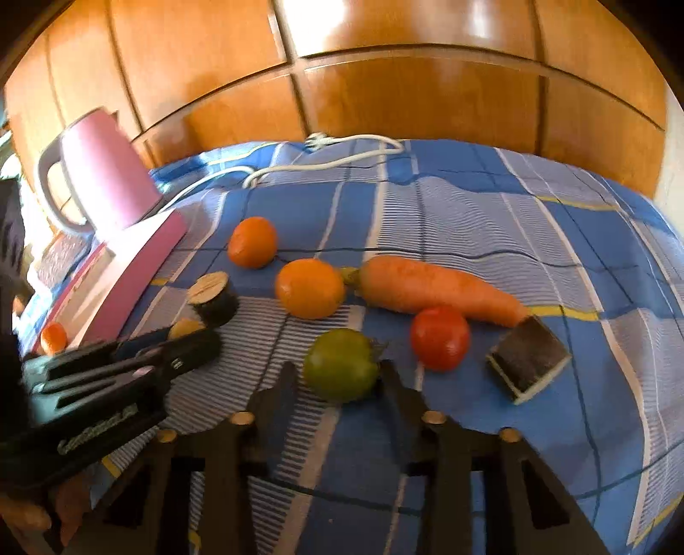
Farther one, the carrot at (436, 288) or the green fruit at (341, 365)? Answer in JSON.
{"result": "carrot"}
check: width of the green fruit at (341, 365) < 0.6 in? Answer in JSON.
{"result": false}
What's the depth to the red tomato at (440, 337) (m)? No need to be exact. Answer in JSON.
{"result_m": 0.11}
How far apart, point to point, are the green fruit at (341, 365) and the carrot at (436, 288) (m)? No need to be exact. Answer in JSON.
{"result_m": 0.06}
